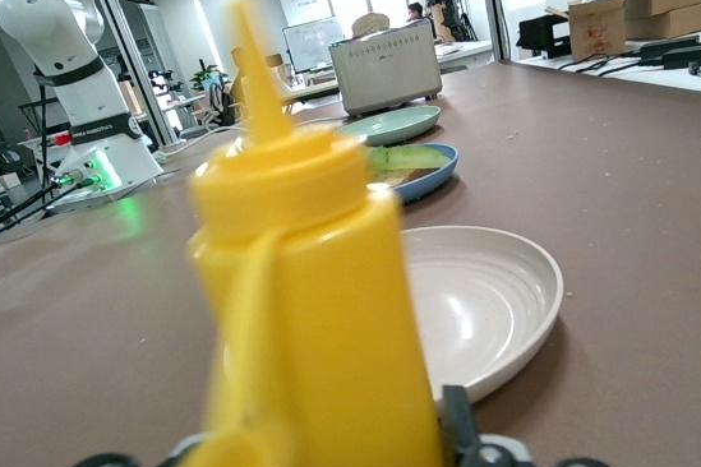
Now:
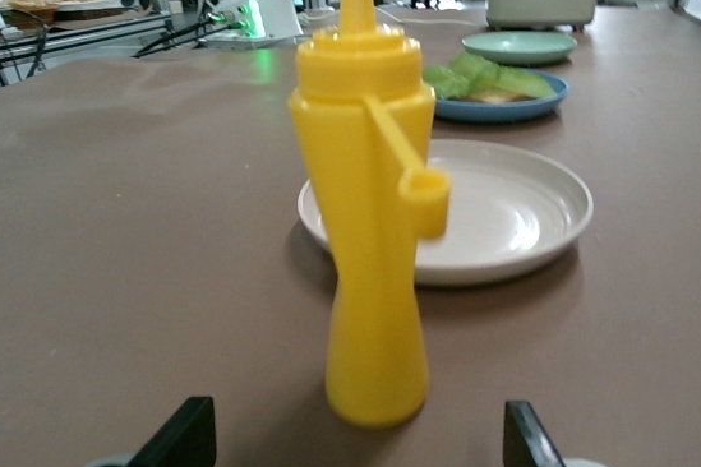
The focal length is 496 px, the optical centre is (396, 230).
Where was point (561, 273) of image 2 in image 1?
[556, 349]
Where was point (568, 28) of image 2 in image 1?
[422, 99]
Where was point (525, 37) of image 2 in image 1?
[390, 116]
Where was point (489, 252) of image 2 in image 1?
[471, 352]
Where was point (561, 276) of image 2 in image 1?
[558, 351]
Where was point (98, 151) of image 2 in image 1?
out of view
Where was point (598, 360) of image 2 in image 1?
[662, 446]
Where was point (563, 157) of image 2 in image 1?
[485, 219]
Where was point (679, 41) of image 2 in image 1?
[523, 85]
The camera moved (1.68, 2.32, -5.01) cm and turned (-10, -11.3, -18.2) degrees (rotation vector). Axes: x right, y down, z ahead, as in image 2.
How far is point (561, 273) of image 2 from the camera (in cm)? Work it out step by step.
Match in image 1: (556, 349)
Lens distortion: small
With the camera's turn undone = (556, 349) rotated by (10, 11.3, 18.2) degrees = (628, 328)
Parallax in x = 628 - 561 = 67 px
Pixels from centre = 628 - 396 = 232 px
Depth = (focal length * move right - pixels from centre * move ahead) / parallax = (496 * 1.68 - 232 * (-5.01)) / 67 = (833.28 - (-1162.32)) / 67 = 1995.6 / 67 = 29.8 cm
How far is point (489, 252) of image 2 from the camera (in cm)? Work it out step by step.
Match in image 1: (471, 352)
Lens distortion: small
With the camera's turn undone = (471, 352) rotated by (10, 11.3, 18.2) degrees = (540, 300)
Parallax in x = 540 - 489 = 51 px
Pixels from centre = 540 - 396 = 144 px
Depth = (focal length * move right - pixels from centre * move ahead) / parallax = (496 * 1.68 - 144 * (-5.01)) / 51 = (833.28 - (-721.44)) / 51 = 1554.72 / 51 = 30.5 cm
